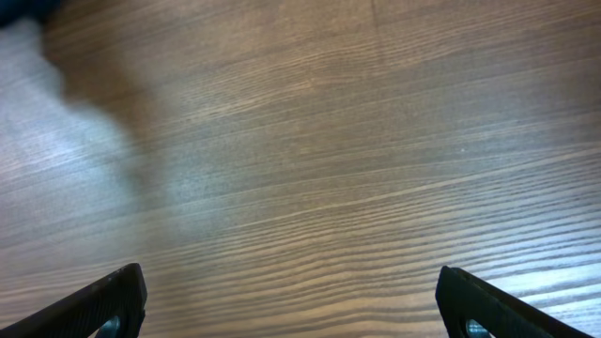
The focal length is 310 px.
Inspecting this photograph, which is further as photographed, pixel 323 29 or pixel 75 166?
pixel 75 166

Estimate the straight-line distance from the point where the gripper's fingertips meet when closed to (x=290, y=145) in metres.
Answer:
0.233

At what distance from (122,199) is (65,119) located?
0.117m

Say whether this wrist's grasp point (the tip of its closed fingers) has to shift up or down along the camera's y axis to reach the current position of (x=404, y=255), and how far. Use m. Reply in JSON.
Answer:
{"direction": "down", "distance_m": 0.055}

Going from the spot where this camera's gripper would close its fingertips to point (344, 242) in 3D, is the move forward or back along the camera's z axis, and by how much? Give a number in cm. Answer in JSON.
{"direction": "forward", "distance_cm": 22.3}

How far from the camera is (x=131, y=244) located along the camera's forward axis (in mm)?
349

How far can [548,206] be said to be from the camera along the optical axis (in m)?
0.289

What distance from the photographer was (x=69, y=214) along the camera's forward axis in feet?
1.176

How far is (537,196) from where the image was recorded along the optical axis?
290 millimetres

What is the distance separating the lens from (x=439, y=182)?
302 millimetres

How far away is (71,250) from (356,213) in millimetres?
338

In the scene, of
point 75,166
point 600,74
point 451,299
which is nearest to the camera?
point 451,299

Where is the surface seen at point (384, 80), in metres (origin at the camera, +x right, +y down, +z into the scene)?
(0.087, -0.088, 0.304)

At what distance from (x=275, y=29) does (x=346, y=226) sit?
218 mm

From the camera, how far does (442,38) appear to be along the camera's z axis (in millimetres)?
294

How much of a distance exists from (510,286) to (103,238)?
0.442m

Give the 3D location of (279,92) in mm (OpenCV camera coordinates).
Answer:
(-19, -79, 319)

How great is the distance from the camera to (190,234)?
339 mm

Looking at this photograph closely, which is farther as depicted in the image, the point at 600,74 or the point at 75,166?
the point at 75,166

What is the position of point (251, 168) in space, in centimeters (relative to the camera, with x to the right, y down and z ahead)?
(-5.0, 0.0, 32.7)

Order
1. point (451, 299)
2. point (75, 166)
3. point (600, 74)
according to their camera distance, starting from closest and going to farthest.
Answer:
1. point (451, 299)
2. point (600, 74)
3. point (75, 166)

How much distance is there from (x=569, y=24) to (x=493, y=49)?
0.067 meters

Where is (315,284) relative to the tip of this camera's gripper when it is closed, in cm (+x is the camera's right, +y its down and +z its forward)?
(2.0, 8.8, 22.9)

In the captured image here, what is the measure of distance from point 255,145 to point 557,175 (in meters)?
0.296

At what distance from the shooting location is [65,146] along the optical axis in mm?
355

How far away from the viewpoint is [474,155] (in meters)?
0.296

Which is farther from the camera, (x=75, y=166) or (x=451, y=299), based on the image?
(x=75, y=166)
